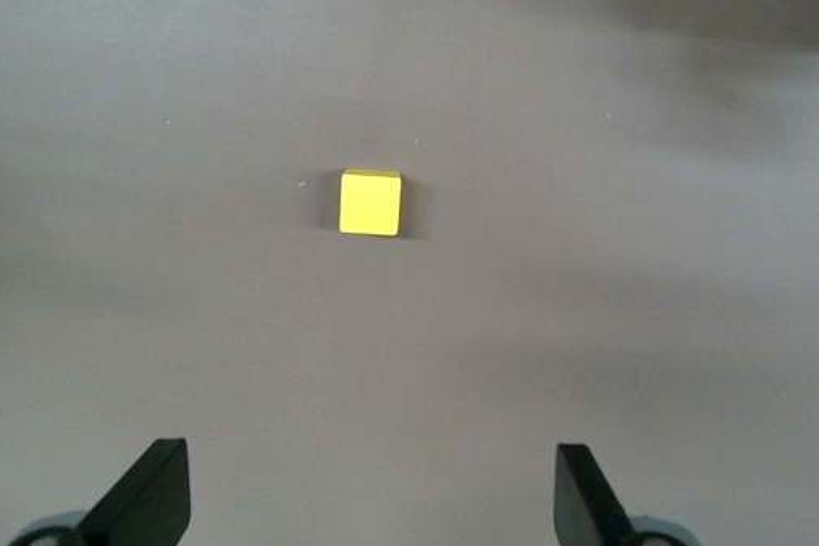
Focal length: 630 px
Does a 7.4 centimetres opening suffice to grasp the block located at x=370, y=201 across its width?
yep

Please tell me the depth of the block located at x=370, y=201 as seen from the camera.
Roughly 527 millimetres from the viewpoint.

